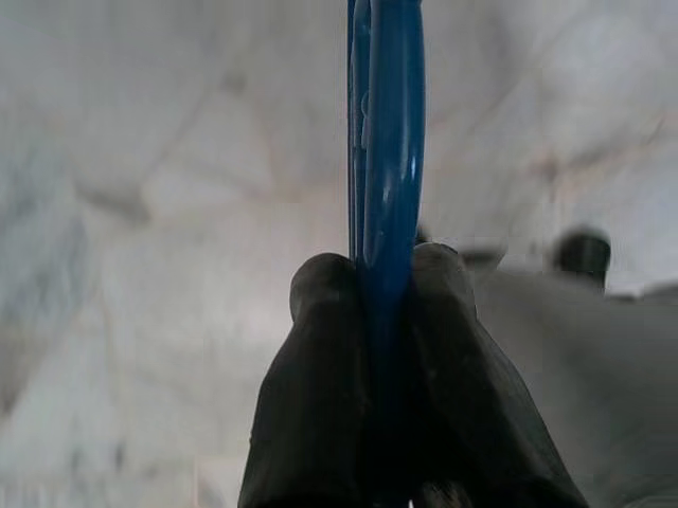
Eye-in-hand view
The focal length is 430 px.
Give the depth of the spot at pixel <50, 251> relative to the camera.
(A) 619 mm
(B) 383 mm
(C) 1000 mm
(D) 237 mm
A
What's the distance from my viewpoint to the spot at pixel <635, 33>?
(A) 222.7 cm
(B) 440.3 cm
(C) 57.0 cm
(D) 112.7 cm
C
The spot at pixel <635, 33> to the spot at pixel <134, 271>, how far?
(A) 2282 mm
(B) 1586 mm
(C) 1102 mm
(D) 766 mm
D
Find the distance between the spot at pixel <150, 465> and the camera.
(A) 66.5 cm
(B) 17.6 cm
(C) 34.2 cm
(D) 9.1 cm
A
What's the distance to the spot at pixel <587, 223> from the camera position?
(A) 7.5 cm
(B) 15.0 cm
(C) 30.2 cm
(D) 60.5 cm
D
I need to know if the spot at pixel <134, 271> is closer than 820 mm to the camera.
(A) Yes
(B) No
A
